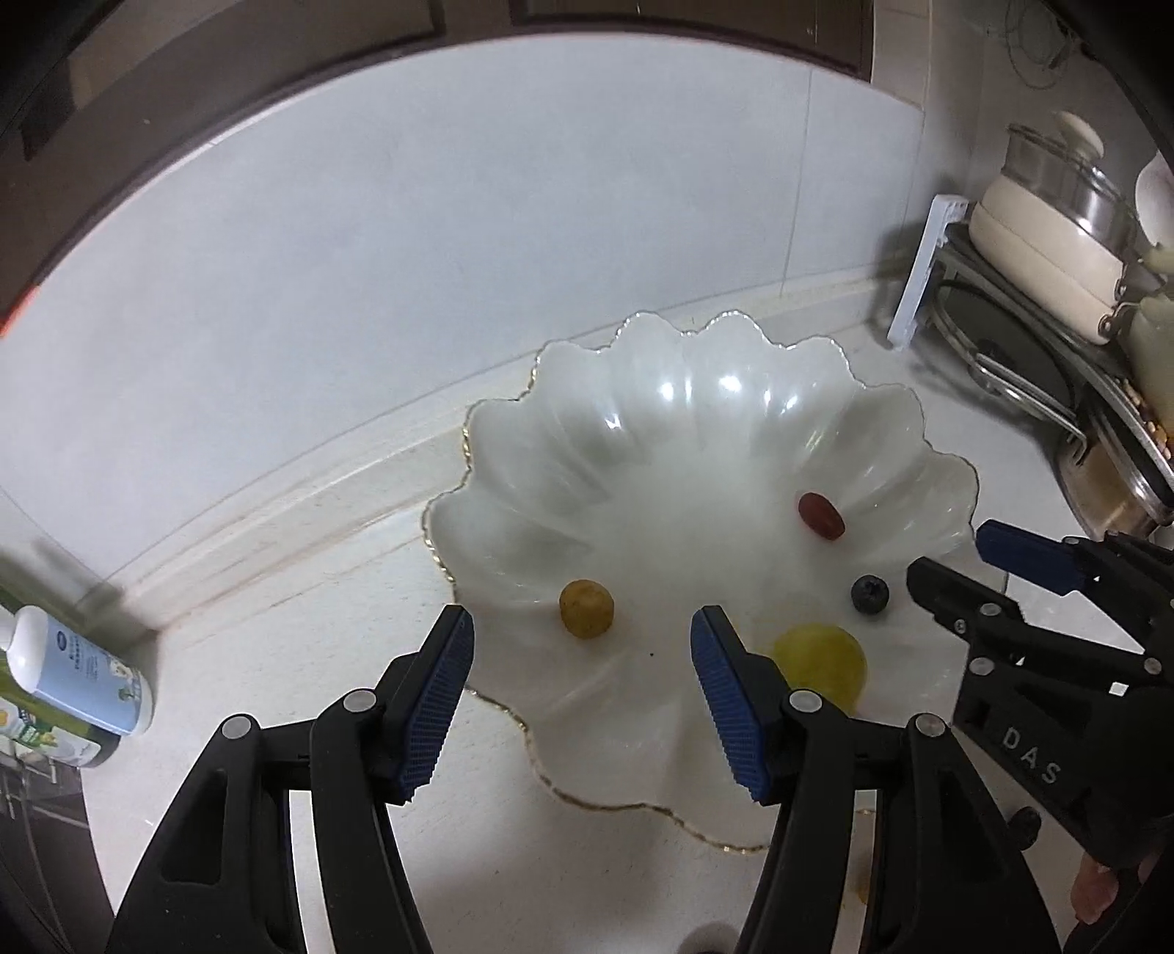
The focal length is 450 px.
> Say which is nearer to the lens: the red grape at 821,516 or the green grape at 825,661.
the green grape
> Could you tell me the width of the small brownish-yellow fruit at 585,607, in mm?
26 mm
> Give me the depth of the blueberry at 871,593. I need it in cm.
20.4 cm
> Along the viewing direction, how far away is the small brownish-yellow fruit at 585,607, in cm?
20.5 cm
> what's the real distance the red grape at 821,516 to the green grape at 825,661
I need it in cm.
10.1 cm
